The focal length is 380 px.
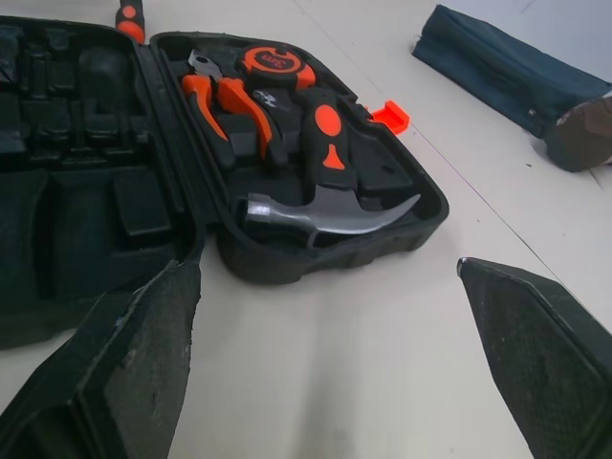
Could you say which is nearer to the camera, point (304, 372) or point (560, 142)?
point (304, 372)

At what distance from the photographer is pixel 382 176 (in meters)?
0.246

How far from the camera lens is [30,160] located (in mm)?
195

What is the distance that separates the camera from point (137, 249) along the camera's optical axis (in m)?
0.178

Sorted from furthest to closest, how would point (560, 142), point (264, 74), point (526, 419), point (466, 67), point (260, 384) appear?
point (466, 67) > point (560, 142) > point (264, 74) > point (260, 384) > point (526, 419)

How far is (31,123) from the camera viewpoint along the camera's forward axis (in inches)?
8.00

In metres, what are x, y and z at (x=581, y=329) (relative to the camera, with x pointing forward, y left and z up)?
(0.060, -0.045, -0.016)

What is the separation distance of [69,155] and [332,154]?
150 millimetres

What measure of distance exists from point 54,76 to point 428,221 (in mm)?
261

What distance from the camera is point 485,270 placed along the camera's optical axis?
87 millimetres

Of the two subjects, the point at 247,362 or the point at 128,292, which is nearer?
the point at 128,292

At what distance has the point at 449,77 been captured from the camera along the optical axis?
491 millimetres

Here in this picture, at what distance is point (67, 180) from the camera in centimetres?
19.9

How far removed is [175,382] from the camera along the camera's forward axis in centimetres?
7.9

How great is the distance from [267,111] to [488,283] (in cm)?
21.6

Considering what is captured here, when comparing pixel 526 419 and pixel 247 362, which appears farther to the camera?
pixel 247 362

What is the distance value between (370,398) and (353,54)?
0.422 metres

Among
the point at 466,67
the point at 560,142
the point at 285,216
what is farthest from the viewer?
the point at 466,67

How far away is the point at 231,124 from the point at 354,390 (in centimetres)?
17.6

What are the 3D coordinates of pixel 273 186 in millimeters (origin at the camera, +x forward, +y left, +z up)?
(222, 18, 26)

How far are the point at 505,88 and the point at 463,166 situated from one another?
7.50 inches

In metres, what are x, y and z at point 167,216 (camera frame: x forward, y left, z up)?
(0.188, 0.069, 0.007)

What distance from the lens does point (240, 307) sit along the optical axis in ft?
0.587
